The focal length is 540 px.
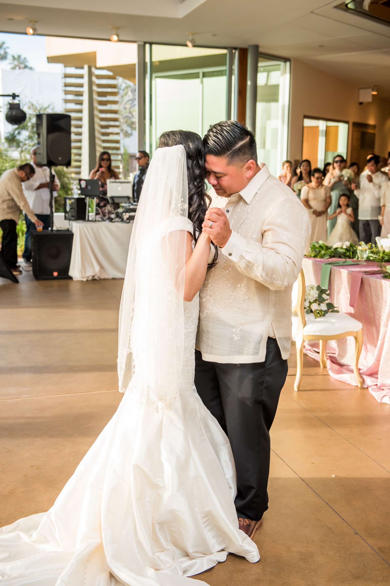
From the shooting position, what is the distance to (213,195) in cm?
230

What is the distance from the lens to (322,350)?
165 inches

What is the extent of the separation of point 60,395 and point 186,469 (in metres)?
1.87

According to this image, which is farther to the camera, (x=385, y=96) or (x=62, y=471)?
(x=385, y=96)

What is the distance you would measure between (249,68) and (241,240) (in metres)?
9.14

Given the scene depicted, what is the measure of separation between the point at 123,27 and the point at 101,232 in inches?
149

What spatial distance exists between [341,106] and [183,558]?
1202cm

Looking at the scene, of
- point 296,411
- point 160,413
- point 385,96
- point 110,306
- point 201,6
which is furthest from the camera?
point 385,96

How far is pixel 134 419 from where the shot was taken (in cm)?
186

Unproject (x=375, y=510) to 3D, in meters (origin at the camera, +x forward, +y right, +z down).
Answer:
(2.26, 0.76, 0.92)

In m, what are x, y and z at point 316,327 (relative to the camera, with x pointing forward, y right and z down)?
(3.66, 0.83, 0.23)

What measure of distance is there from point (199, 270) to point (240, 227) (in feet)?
0.92

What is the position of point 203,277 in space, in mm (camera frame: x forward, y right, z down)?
(1792, 29, -52)

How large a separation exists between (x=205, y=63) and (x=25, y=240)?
15.9 ft

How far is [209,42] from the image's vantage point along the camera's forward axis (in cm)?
984

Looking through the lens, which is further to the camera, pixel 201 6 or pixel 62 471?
pixel 201 6

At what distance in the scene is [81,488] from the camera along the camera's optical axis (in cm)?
190

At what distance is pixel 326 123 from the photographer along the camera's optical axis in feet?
39.1

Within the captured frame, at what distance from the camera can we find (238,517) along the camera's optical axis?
209 centimetres

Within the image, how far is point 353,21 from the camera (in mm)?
8117

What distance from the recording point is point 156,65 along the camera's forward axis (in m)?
9.95

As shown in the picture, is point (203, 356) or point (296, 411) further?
point (296, 411)

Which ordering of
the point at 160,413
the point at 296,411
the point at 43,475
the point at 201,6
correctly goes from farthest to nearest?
the point at 201,6 > the point at 296,411 > the point at 43,475 > the point at 160,413
